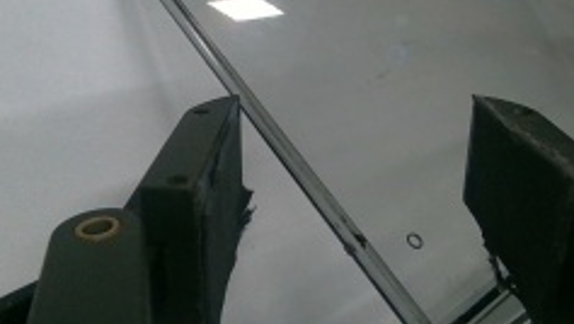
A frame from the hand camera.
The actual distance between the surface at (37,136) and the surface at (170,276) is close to 2.1 inches.
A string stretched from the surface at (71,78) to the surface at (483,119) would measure 3.3 inches.
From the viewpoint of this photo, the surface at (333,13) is 6.4 inches away.
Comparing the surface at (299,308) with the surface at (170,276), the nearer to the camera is the surface at (170,276).
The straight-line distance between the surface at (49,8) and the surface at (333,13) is 3.2 inches.
